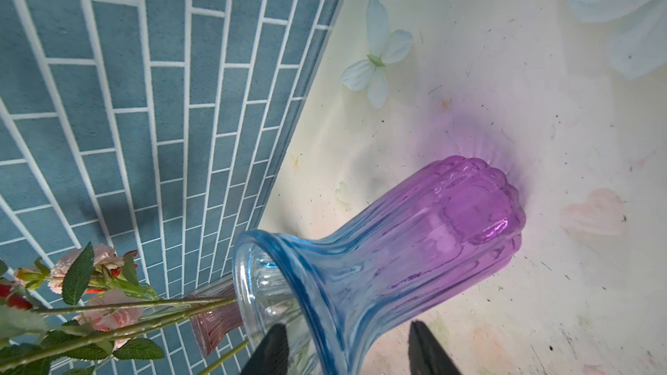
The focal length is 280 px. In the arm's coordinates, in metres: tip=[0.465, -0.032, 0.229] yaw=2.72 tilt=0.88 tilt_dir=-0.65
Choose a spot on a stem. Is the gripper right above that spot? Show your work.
Stem: pixel (221, 303)
Where the gripper would land: (543, 190)
Error right in the picture ≈ -0.334 m
Error up in the picture ≈ -0.225 m
Picture right, in the arm's axes = (cos(yaw), sin(yaw)) = (cos(2.72), sin(2.72)) = (-0.912, 0.409)
Picture up, in the arm's axes = (-sin(yaw), cos(yaw)) = (-0.409, -0.912)
Move = error right × picture right + error up × picture up = -0.334 × (-0.912, 0.409) + (-0.225) × (-0.409, -0.912) = (0.397, 0.069) m
Goal = tip + move = (0.465, -0.032) + (0.397, 0.069) = (0.862, 0.037) m
Distance to move = √(0.397² + 0.069²) = 0.403 m
Lined up (within 0.02 m)? 0.403 ≥ 0.02, so no
